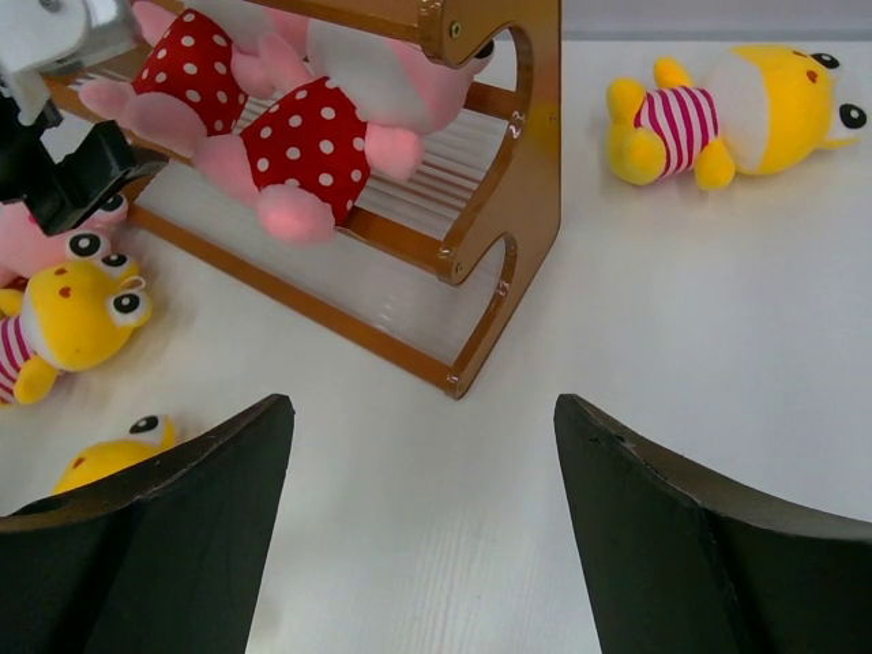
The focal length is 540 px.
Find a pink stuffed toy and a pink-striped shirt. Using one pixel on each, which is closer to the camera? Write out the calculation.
Pink stuffed toy: at (352, 116), depth ≈ 31.5 cm
Pink-striped shirt: at (679, 115), depth ≈ 44.1 cm
Comparison: 31.5 < 44.1
Closer to the camera: pink stuffed toy
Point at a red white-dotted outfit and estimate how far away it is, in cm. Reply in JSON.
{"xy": [185, 67], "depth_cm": 35.3}
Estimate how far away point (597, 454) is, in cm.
11.3
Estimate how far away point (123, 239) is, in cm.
61.0
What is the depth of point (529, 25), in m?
0.27
